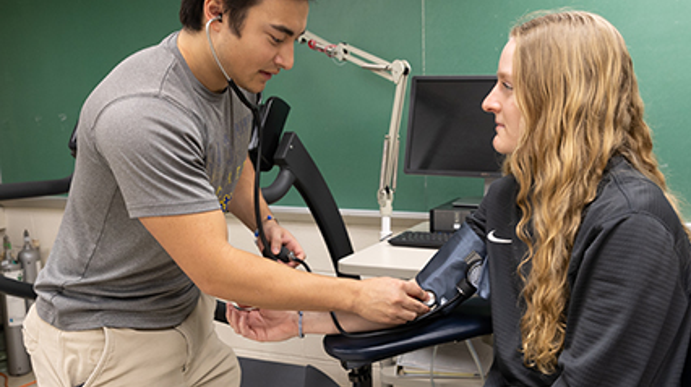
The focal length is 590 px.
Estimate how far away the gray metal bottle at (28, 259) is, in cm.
285.9
